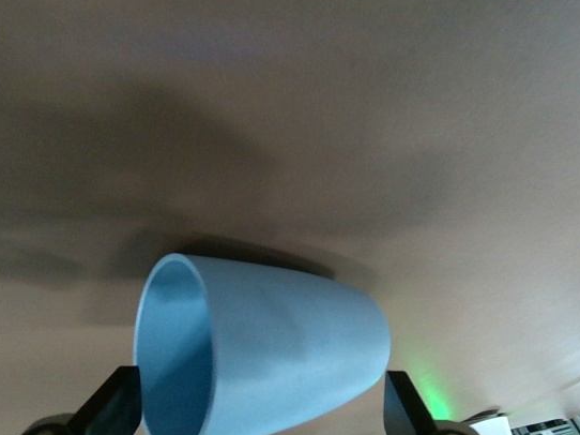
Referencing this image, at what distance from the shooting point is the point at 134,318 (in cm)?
20.6

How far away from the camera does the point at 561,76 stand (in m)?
0.162

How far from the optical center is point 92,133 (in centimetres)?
12.6

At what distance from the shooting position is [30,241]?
0.494ft

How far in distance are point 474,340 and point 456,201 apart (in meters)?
0.235

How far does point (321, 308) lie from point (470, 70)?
0.351 feet

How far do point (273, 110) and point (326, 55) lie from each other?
24 mm

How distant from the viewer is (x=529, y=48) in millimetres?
148

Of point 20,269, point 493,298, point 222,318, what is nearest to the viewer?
point 222,318

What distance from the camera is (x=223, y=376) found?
0.423 feet

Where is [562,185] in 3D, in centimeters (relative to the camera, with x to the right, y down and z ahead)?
(14.6, -1.7, 22.2)

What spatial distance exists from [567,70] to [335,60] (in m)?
0.097

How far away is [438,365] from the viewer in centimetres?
41.3

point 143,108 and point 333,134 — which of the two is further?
point 333,134

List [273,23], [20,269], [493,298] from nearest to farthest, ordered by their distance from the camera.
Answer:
[273,23], [20,269], [493,298]

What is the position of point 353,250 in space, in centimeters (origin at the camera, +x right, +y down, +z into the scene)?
(3.3, 1.7, 21.4)

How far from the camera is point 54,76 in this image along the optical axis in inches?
4.37

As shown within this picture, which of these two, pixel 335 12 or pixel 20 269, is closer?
pixel 335 12

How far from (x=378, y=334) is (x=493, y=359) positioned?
0.330 m

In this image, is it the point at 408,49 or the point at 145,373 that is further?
the point at 145,373

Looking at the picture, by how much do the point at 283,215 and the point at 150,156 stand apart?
0.204 feet

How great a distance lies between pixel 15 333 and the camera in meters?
0.189

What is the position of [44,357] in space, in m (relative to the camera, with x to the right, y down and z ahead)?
(-0.128, 0.073, 0.210)
